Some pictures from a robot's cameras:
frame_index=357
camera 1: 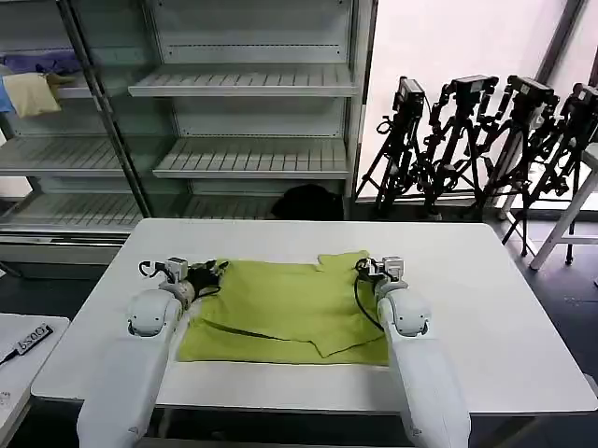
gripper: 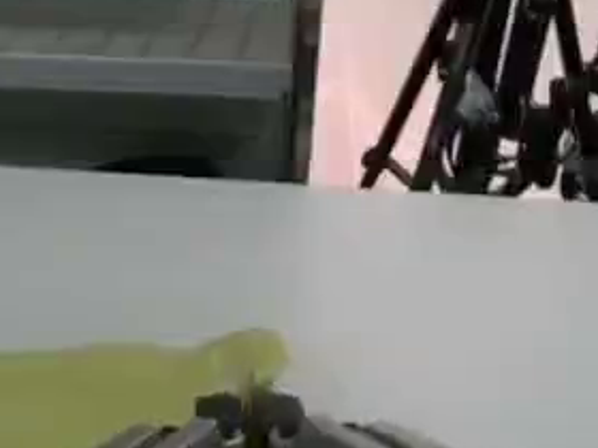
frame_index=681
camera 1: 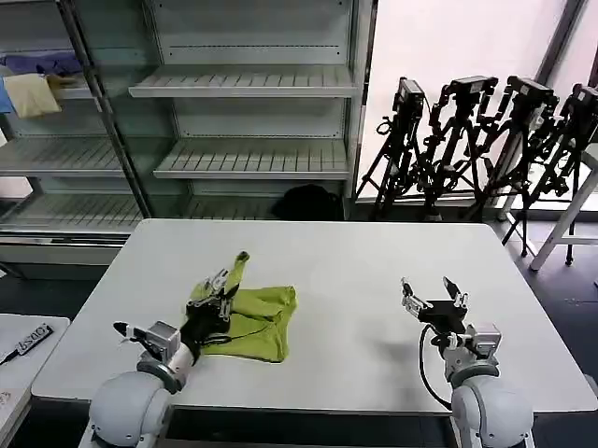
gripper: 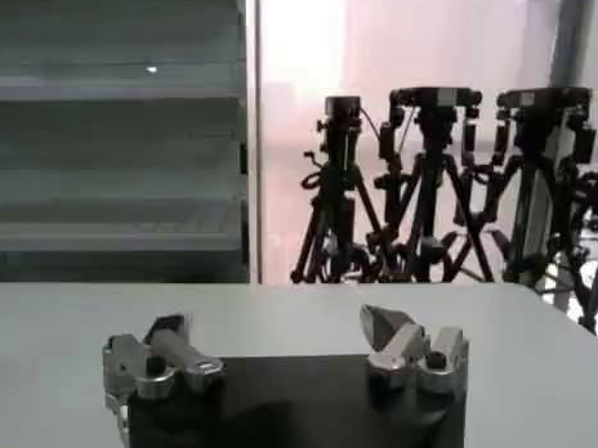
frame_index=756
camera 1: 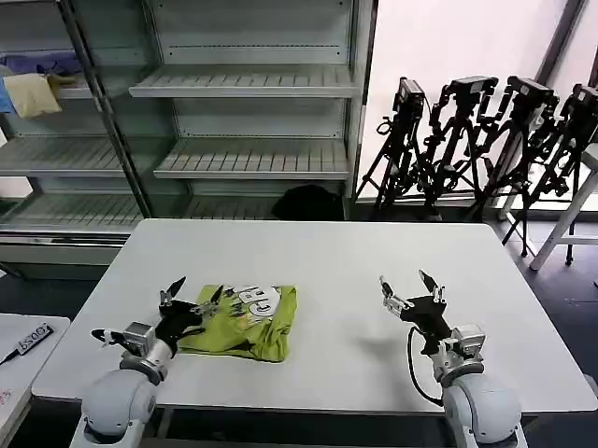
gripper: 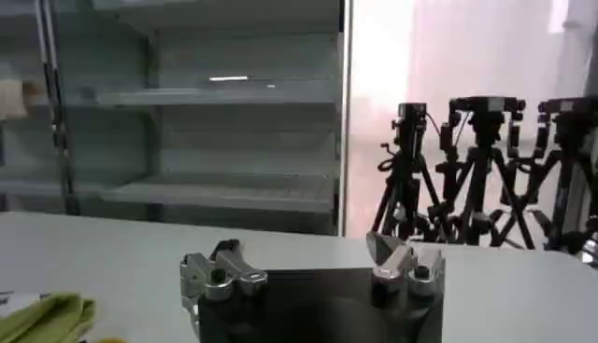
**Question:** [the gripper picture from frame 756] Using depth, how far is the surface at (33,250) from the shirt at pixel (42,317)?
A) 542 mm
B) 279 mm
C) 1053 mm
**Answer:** B

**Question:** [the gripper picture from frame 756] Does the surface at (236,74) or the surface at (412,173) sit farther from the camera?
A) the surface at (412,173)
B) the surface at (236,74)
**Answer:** B

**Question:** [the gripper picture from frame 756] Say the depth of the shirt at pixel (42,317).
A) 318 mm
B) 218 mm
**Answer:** A

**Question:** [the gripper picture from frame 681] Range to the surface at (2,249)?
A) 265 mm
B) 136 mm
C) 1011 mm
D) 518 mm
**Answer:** C

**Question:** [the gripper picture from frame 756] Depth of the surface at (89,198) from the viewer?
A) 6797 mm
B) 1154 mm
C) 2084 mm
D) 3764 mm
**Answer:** B

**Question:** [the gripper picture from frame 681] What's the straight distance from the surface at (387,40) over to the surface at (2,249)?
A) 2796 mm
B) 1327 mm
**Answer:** B

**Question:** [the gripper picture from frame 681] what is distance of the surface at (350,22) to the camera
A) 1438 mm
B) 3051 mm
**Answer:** A

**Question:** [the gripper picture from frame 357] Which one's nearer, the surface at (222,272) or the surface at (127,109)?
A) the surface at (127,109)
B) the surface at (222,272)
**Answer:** B

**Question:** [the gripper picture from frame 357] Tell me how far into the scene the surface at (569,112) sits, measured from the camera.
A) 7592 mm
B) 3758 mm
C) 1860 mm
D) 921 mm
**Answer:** D

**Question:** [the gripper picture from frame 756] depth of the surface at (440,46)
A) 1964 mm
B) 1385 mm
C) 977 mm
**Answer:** B

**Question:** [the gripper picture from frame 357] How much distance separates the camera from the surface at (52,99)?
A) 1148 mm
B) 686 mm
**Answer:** A

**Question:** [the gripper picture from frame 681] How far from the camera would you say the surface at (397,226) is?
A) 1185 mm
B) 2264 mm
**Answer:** A

